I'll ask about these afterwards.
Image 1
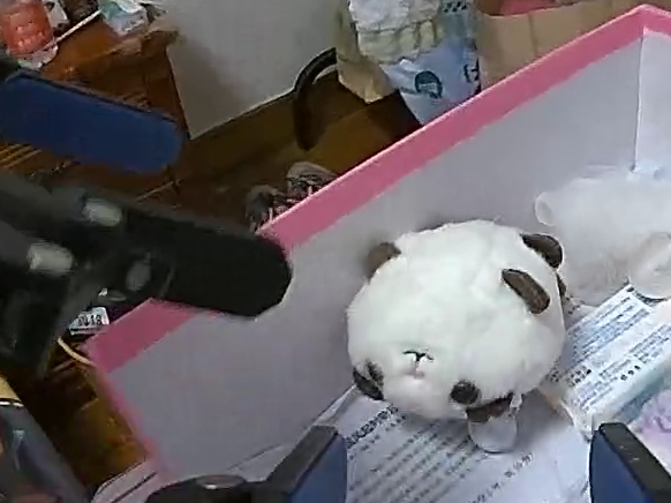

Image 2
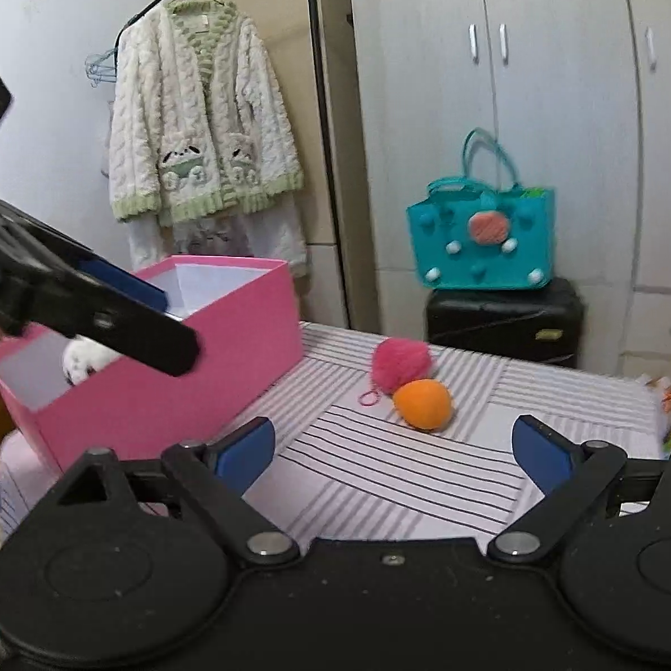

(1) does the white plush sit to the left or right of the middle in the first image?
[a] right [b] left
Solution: a
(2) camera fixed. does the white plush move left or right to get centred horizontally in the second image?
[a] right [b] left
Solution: a
